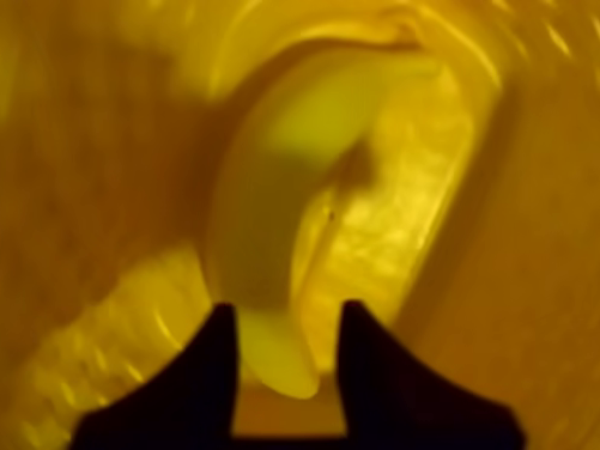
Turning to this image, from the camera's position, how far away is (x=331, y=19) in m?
0.165

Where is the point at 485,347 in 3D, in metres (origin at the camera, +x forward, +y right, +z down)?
(0.171, 0.075, 0.049)

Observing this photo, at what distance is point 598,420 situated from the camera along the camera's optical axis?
0.116 meters

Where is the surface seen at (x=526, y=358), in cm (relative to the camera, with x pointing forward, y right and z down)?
(15.5, 8.6, 5.0)

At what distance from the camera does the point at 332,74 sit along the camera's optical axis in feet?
0.551

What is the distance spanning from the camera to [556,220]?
155 mm

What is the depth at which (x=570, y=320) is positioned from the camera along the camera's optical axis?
14.2 centimetres

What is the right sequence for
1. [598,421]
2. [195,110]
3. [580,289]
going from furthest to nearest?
[195,110]
[580,289]
[598,421]

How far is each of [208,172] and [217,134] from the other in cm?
1.6

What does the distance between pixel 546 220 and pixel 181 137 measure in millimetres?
145

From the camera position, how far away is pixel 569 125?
5.83 inches

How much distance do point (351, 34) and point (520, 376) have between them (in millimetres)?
146

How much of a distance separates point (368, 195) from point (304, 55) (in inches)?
2.59

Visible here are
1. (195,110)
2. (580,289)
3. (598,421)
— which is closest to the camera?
(598,421)

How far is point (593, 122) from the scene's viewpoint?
13.8 centimetres

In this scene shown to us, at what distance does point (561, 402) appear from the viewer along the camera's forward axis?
133mm

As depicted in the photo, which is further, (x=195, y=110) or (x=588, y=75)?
(x=195, y=110)

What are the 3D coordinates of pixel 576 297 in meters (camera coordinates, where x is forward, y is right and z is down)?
(0.142, 0.098, 0.025)

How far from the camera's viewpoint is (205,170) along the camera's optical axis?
0.183 metres

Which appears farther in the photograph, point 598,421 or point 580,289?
point 580,289

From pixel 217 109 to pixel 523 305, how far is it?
0.463 ft

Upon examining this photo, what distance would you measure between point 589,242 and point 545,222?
0.022m
